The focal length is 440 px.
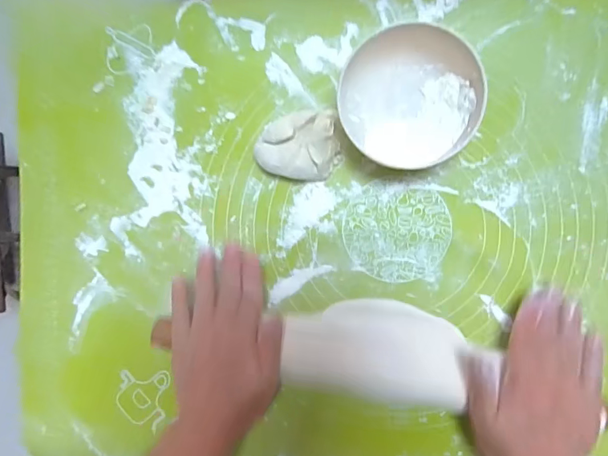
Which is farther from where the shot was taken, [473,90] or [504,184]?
[504,184]

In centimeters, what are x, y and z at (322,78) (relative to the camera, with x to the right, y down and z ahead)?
(1.7, -13.4, 39.2)

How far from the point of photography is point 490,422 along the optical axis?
331mm

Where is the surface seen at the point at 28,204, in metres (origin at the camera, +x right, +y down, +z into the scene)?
(-0.265, -0.022, 0.420)

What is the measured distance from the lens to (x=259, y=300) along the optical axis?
363 millimetres

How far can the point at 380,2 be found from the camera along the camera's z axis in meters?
0.387

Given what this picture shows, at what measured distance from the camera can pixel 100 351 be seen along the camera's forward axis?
41.3cm

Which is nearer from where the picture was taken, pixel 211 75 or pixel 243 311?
pixel 243 311

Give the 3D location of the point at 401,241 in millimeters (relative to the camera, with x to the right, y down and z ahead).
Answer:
(86, 12, 385)

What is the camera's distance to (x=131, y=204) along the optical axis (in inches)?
16.10

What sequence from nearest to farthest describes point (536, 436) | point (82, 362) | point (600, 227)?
point (536, 436) → point (600, 227) → point (82, 362)

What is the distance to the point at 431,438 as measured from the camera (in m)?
0.388

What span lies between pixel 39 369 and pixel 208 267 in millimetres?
211

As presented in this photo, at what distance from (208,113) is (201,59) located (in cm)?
4.8

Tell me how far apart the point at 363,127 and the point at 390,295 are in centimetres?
14.9

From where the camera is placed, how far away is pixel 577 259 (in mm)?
374

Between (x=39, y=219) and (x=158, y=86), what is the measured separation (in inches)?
6.76

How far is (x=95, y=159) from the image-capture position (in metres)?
0.414

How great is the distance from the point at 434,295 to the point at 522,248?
8.6cm

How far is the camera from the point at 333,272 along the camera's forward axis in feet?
1.290

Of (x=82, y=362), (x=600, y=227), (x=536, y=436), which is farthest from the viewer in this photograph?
(x=82, y=362)

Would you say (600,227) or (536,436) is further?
(600,227)

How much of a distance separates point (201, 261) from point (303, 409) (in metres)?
0.165
